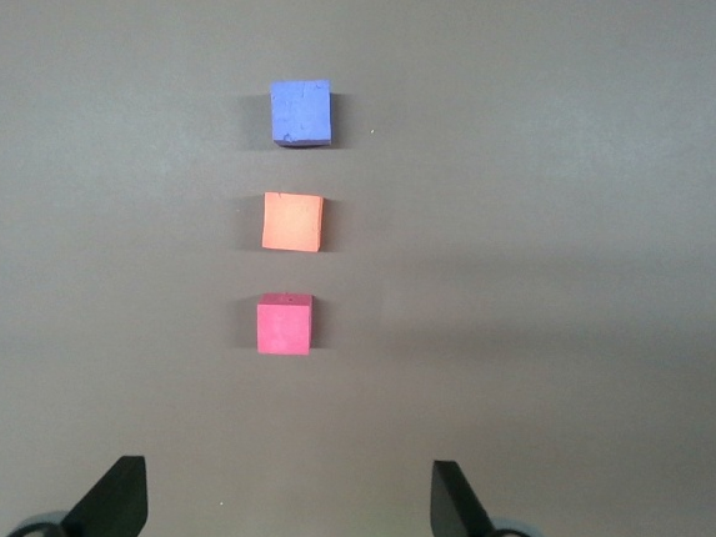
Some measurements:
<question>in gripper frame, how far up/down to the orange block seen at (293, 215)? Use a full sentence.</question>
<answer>The up/down offset of the orange block seen at (293, 215) from the tool axis, in the gripper's frame, is 12.7 cm up.</answer>
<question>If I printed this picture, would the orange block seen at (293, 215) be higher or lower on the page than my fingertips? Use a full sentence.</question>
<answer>The orange block seen at (293, 215) is higher in the picture.</answer>
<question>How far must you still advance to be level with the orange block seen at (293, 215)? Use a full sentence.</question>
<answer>Counting only the direction the gripper points, the orange block seen at (293, 215) is ahead of the jaw tips by 37.6 cm.</answer>
